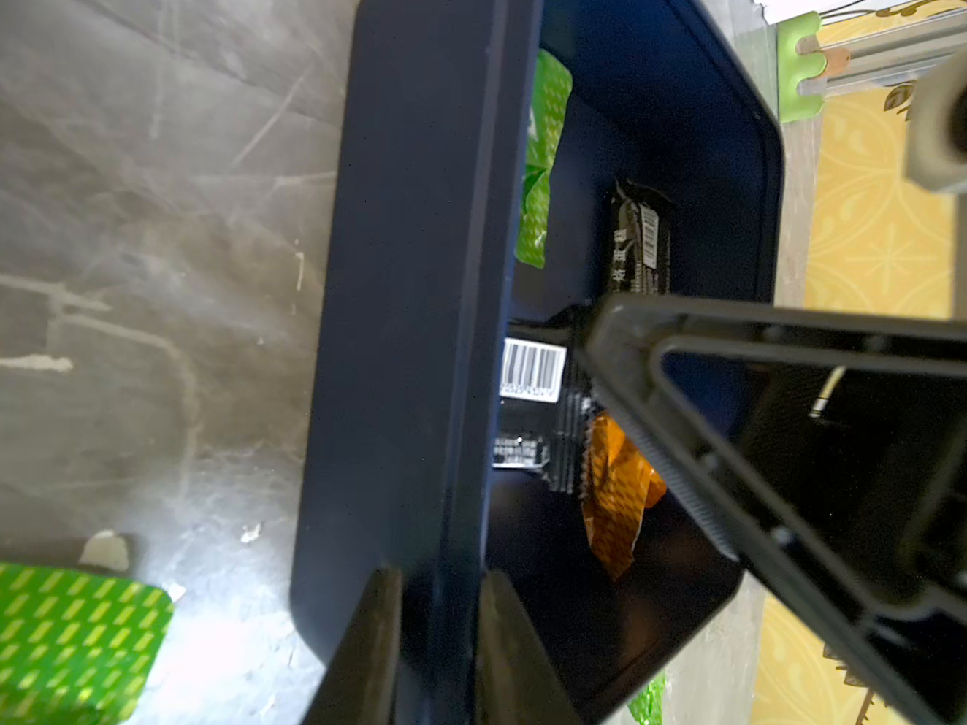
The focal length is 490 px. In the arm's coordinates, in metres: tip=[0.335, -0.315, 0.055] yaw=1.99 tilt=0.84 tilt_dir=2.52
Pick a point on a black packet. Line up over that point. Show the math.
Black packet: pixel (643, 208)
Where the gripper would land: (430, 598)
Offset right in the image ≈ 0.164 m
Offset up in the image ≈ 0.087 m
Image right, in the arm's axes = (cos(yaw), sin(yaw)) = (cos(1.99), sin(1.99)) = (-0.407, 0.913)
Image up, in the arm's axes = (-sin(yaw), cos(yaw)) = (-0.913, -0.407)
Move = offset right * image right + offset up * image up = 0.164 * (-0.407, 0.913) + 0.087 * (-0.913, -0.407) = (-0.146, 0.114) m
Goal = tip + move = (0.335, -0.315) + (-0.146, 0.114) = (0.189, -0.201) m
Distance to move = sqrt((-0.146)^2 + 0.114^2) = 0.185 m
Lined up before the move (within 0.02 m)? 0.185 >= 0.02, so no
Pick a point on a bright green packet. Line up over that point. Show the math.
Bright green packet: pixel (551, 74)
Where the gripper would land: (430, 598)
Offset right in the image ≈ 0.096 m
Offset up in the image ≈ 0.126 m
Image right, in the arm's axes = (cos(yaw), sin(yaw)) = (cos(1.99), sin(1.99)) = (-0.407, 0.913)
Image up, in the arm's axes = (-sin(yaw), cos(yaw)) = (-0.913, -0.407)
Move = offset right * image right + offset up * image up = 0.096 * (-0.407, 0.913) + 0.126 * (-0.913, -0.407) = (-0.154, 0.036) m
Goal = tip + move = (0.335, -0.315) + (-0.154, 0.036) = (0.181, -0.279) m
Distance to move = sqrt((-0.154)^2 + 0.036^2) = 0.158 m
Lined up before the move (within 0.02 m)? 0.158 >= 0.02, so no
